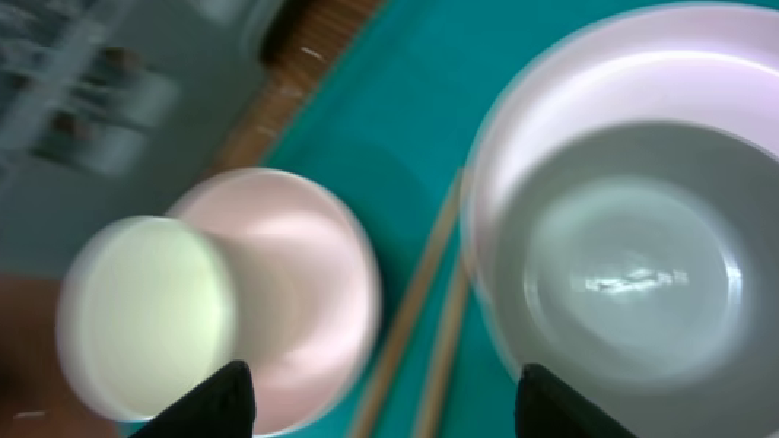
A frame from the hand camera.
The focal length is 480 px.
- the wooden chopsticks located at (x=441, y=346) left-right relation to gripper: right
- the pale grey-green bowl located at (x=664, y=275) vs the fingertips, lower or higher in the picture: higher
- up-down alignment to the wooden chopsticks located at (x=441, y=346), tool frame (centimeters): down 8.5
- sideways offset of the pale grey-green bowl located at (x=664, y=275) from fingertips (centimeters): right 12.5
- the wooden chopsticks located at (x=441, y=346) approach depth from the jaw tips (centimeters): 11.3
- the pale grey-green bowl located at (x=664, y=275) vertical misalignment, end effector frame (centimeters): down 4.1
